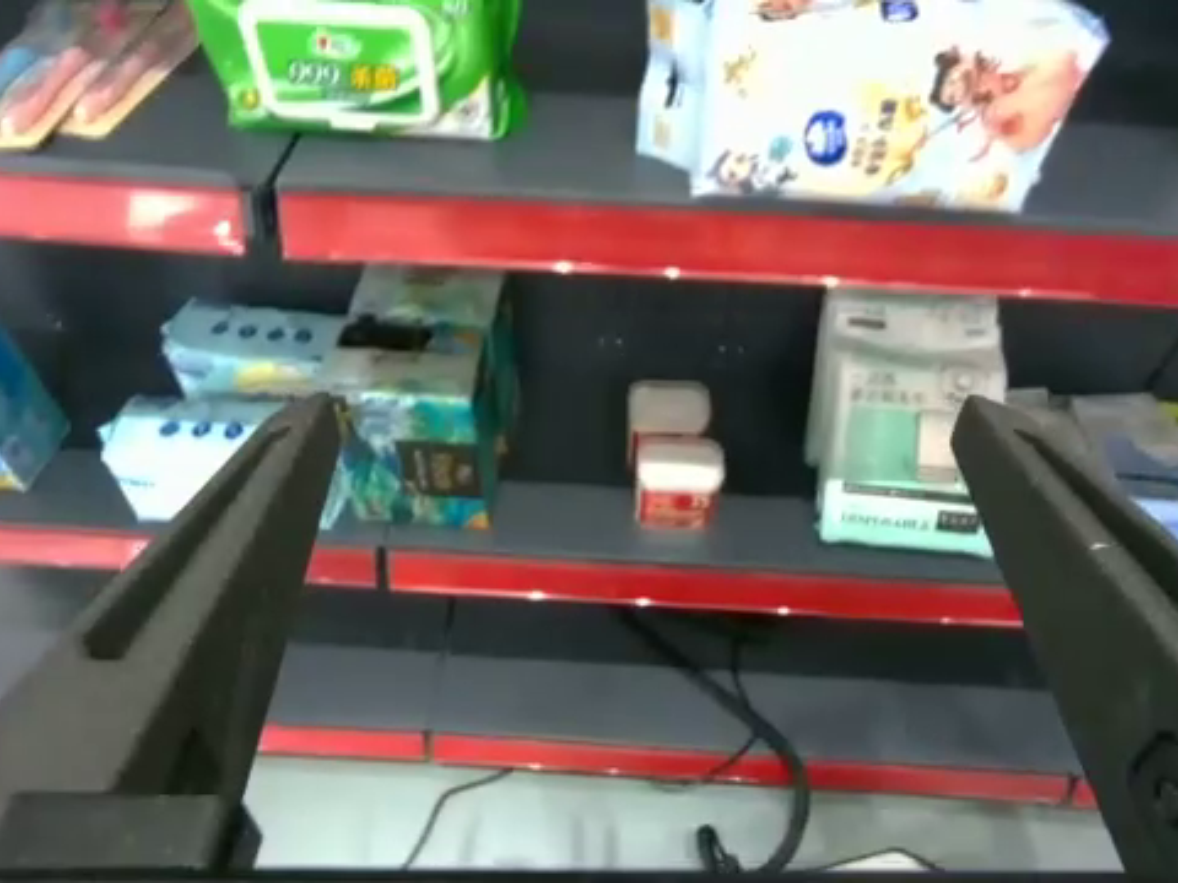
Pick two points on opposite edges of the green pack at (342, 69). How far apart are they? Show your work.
Actual size: about 18.2 cm
Edge pixels: (217, 69), (509, 69)
Size in pixels = 509 - 217 = 292 px
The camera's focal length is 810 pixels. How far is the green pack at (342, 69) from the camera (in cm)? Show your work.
Distance = focal length * actual size / size in pixels = 810 * 18.2 / 292 = 50.5 cm
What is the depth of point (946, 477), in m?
0.792
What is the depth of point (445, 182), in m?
0.492
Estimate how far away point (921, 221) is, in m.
0.483
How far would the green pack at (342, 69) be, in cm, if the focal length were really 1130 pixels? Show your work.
Distance = focal length * actual size / size in pixels = 1130 * 18.2 / 292 = 70.4 cm
